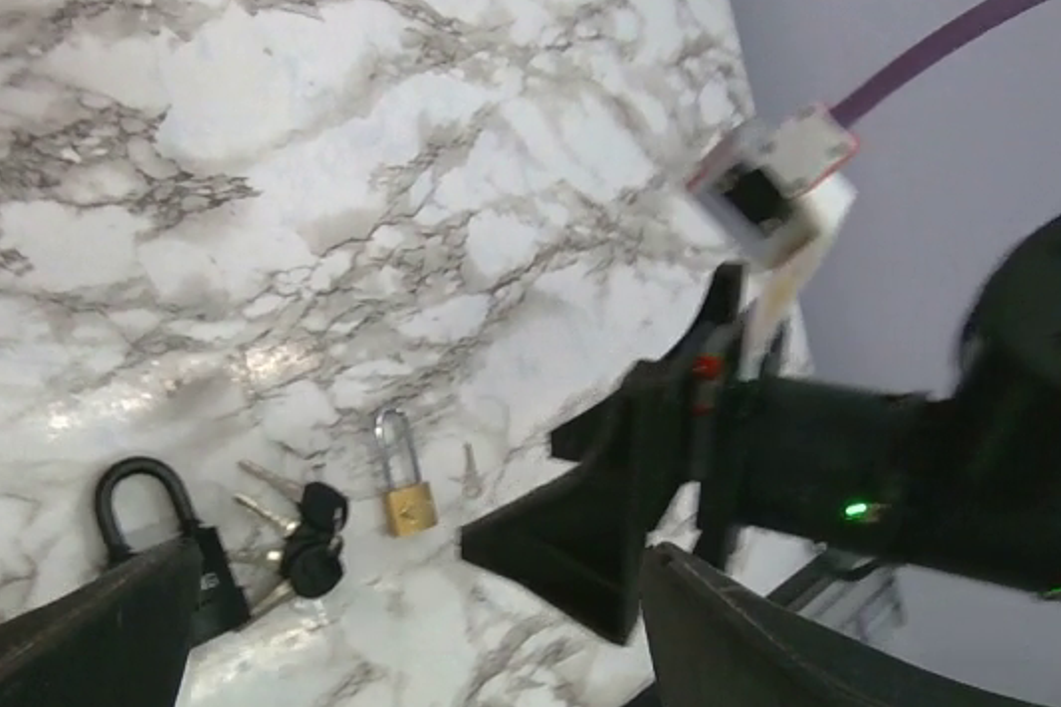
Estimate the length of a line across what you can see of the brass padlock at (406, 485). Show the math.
Real size ~ 7.2 cm
Opposite edges: (394, 409), (414, 533)
Size in the image = sqrt((414 - 394)**2 + (533 - 409)**2) = 126 px
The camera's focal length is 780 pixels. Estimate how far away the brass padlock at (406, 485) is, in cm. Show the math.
Distance = focal length * real size / size in the image = 780 * 7.2 / 126 = 44.6 cm
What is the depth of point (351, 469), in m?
0.43
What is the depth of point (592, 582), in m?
0.28
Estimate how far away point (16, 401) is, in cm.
33.1
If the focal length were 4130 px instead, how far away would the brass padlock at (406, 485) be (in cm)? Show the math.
Distance = focal length * real size / size in the image = 4130 * 7.2 / 126 = 236.0 cm
